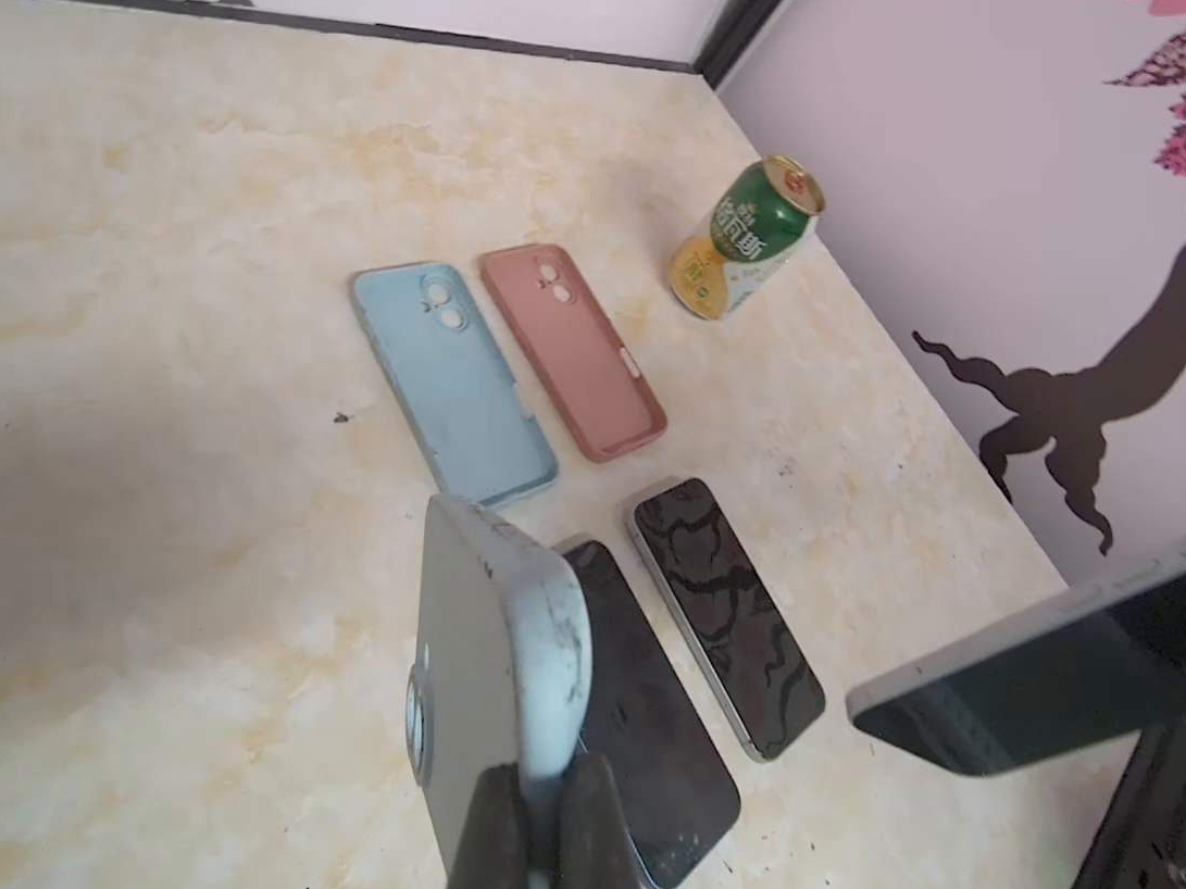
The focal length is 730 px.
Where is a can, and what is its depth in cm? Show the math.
Location: (762, 222)
Edge pixels: (714, 208), (778, 267)
Span in pixels = √((778 - 714)² + (267 - 208)²) = 87 px
Actual span ≈ 6.0 cm
Depth = focal length · actual span / span in pixels = 730 · 6.0 / 87 = 50.3 cm
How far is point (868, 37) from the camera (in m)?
0.772
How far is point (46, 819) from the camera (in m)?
0.245
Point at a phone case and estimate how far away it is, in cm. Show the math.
Location: (566, 335)
Edge pixels: (517, 248), (633, 449)
Span in pixels = √((633 - 517)² + (449 - 248)²) = 232 px
Actual span ≈ 15.3 cm
Depth = focal length · actual span / span in pixels = 730 · 15.3 / 232 = 48.1 cm
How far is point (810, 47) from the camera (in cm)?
81.9
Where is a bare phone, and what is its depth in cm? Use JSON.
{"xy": [726, 611], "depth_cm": 42.7}
